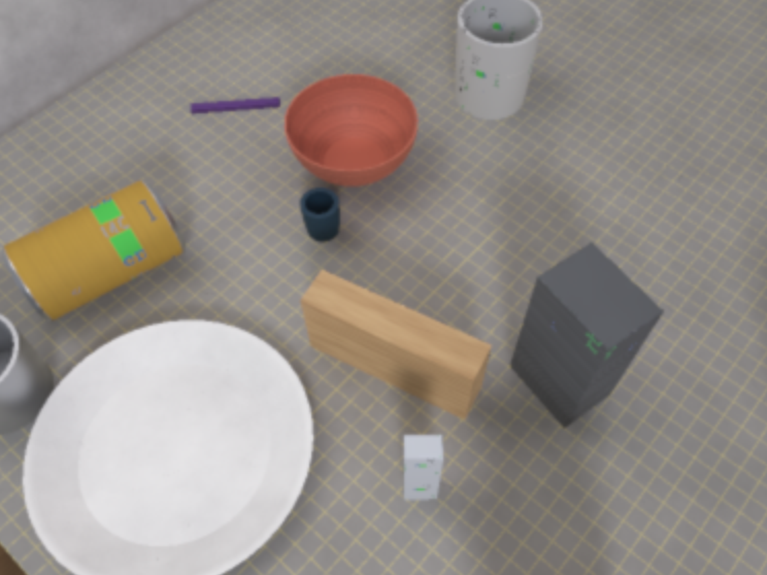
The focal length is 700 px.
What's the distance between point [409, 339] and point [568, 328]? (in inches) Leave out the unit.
4.2
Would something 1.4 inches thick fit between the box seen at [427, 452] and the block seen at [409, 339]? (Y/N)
Y
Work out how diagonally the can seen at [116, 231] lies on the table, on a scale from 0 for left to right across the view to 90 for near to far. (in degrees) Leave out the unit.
35
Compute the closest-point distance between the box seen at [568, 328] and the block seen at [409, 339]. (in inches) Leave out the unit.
1.1
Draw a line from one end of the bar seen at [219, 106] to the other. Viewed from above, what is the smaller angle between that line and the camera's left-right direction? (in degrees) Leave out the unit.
5
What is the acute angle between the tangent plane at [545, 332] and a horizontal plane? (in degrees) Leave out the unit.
90
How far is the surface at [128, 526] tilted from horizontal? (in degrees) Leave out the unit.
0
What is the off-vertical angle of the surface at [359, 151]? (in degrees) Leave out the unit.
90
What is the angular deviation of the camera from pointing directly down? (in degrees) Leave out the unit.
33
